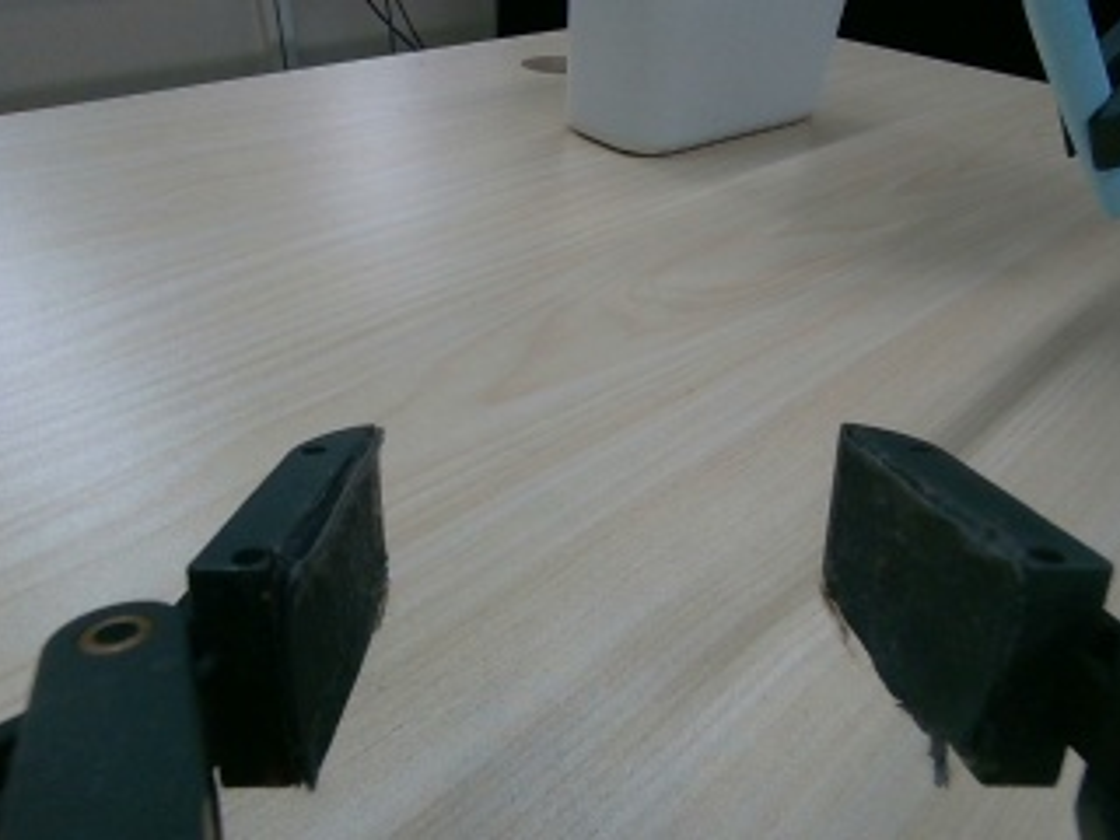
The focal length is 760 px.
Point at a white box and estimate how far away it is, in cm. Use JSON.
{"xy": [694, 68], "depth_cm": 37.3}
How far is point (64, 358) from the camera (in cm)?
22.9
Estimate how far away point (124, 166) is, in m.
0.363
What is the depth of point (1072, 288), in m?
0.302
